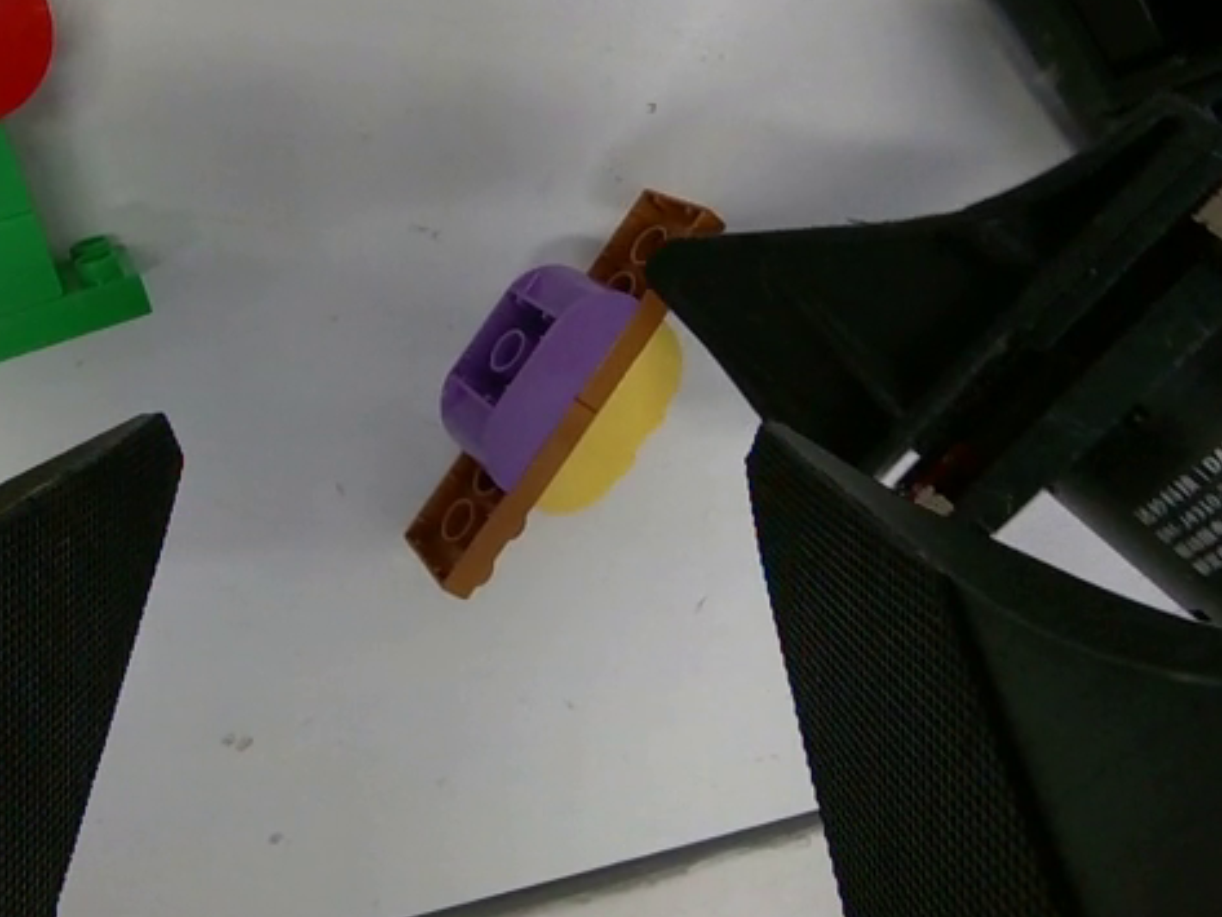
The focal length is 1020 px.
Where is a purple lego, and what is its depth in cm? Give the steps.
Location: (515, 381)
Edge pixels: (467, 450), (588, 279)
Span in the image = √((588 − 467)² + (450 − 279)²) = 209 px
True span ≈ 5.7 cm
Distance from the camera = focal length × true span ÷ span in the image = 1020 × 5.7 ÷ 209 = 27.8 cm
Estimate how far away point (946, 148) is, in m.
0.351
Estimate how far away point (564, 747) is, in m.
0.354
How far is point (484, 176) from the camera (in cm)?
28.0
